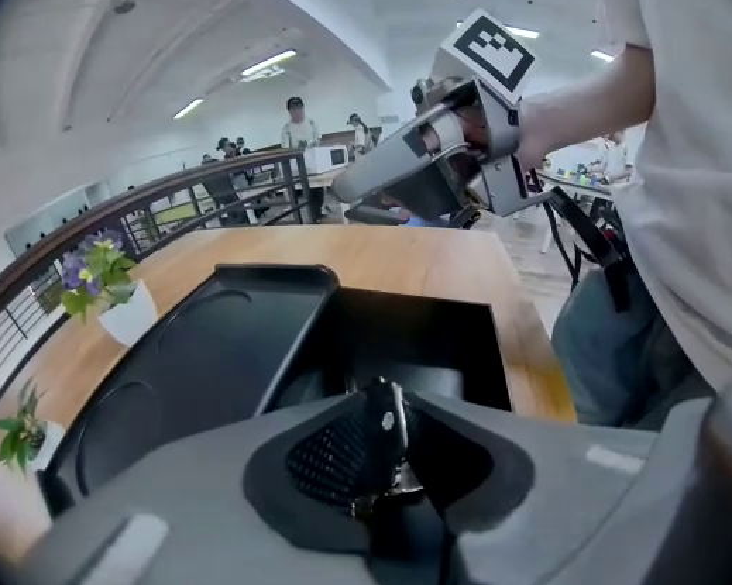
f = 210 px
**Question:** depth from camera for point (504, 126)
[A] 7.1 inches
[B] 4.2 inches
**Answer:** B

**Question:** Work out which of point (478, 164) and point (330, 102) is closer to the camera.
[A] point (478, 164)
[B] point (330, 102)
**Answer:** A

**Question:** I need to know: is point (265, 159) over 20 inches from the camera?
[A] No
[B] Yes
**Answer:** B

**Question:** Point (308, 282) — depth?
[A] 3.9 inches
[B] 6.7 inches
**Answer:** B

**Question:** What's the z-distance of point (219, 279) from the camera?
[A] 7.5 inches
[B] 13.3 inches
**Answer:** A

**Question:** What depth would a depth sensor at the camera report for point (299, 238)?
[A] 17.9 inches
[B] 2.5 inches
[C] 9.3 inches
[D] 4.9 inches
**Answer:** A

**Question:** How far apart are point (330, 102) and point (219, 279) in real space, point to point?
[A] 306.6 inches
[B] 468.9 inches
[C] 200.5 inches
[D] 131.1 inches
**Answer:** C

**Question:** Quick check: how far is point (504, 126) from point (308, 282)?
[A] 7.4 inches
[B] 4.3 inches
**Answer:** A

